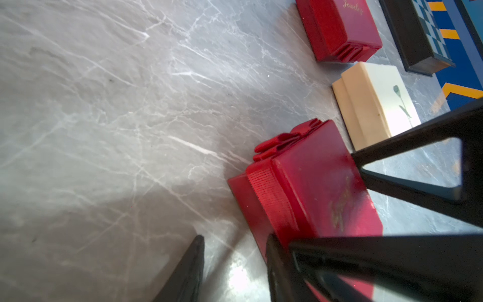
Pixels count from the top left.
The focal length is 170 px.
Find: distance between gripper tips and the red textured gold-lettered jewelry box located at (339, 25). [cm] Approx. 20.6 centimetres
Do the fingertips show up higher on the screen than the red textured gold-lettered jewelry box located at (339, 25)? No
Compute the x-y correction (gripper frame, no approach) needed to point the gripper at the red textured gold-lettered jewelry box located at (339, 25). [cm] 10.2 centimetres right, 11.4 centimetres up
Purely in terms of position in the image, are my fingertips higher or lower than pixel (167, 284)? Higher
